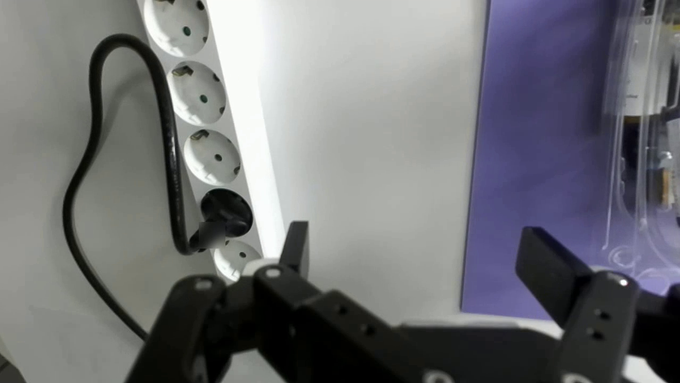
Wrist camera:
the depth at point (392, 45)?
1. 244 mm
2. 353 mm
1

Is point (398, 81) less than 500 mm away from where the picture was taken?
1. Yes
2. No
1

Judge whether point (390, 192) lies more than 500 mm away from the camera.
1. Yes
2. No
2

